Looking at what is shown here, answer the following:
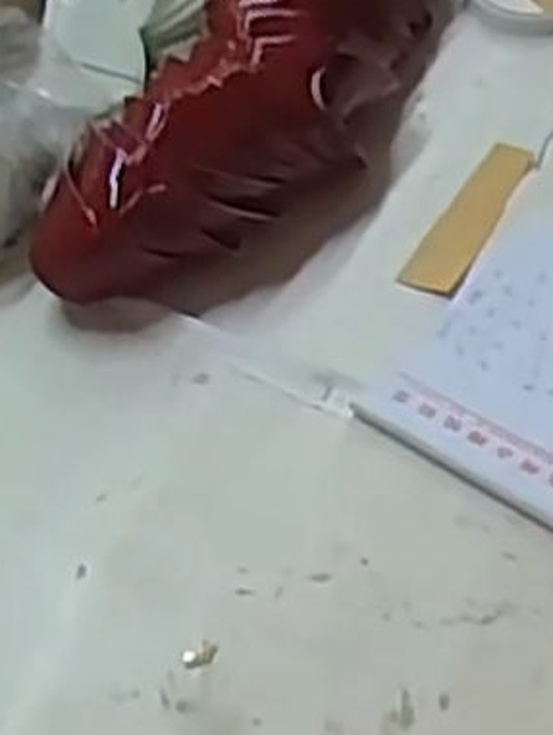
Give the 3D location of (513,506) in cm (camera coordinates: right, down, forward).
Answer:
(12.9, 7.6, 73.3)

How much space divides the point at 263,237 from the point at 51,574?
25.5 cm

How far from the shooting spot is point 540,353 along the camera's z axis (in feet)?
2.651

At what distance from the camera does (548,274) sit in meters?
0.853

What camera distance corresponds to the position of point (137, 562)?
72.2 centimetres

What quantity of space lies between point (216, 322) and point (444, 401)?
0.488 feet

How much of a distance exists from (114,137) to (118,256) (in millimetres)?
70

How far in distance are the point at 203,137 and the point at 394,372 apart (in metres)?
0.179

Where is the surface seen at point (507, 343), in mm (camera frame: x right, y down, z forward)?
(139, -15, 819)

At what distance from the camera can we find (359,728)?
0.653 m

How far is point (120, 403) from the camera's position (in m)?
0.800

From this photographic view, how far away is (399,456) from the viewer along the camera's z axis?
764 millimetres

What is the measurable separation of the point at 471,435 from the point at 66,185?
0.889 ft

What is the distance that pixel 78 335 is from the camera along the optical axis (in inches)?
32.96

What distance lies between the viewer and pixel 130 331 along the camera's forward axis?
0.841m

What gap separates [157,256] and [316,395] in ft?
0.407

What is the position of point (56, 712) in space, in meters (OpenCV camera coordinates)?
(-0.107, 0.169, 0.668)

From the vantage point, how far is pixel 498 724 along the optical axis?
65.0 cm
